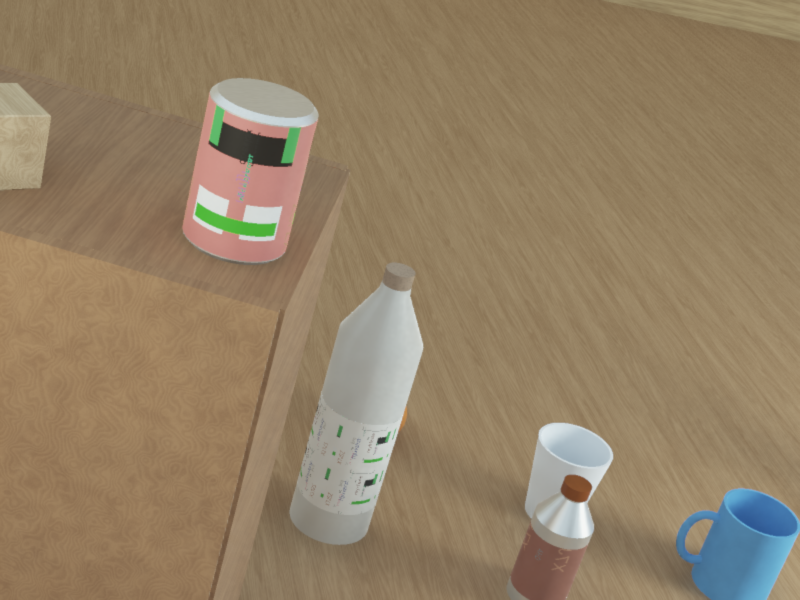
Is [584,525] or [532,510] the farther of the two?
[532,510]

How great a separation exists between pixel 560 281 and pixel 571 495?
84.9 centimetres

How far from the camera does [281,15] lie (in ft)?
10.161

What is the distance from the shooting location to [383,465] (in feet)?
4.675

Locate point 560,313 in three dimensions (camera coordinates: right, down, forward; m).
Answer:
(0.246, 0.021, 2.093)

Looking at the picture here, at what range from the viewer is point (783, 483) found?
1.809 metres

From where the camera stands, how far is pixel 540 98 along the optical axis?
3047 millimetres

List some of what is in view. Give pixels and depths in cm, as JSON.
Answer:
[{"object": "mug", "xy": [741, 548], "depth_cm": 149.9}, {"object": "can", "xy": [249, 170], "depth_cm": 89.7}]

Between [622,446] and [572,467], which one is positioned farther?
[622,446]

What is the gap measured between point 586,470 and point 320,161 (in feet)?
1.862

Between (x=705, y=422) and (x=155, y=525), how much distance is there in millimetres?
1107

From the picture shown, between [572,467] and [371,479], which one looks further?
[572,467]

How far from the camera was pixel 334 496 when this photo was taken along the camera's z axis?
1420 mm

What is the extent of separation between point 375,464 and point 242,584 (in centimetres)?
18.6

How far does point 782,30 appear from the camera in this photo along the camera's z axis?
13.934ft

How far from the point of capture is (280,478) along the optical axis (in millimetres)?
1528

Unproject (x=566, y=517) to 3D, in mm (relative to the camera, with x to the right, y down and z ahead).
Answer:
(169, 221, 1388)

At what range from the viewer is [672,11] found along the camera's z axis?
4142 millimetres
